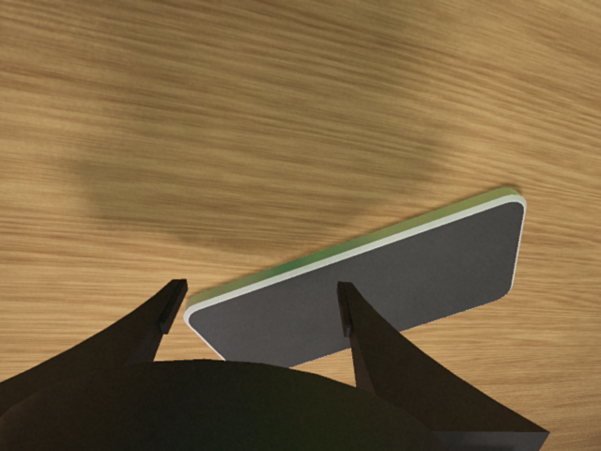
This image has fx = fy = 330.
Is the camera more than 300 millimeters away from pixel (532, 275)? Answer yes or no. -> No.
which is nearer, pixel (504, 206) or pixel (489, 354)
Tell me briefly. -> Closer: pixel (504, 206)
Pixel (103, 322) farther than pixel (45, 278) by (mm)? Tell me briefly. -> My estimate is 20 millimeters.
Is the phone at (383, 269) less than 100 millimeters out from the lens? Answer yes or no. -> No.
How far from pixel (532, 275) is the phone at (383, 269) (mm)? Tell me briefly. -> Around 95 millimeters.
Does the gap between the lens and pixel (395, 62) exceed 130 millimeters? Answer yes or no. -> No.
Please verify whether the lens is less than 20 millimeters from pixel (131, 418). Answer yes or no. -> No.
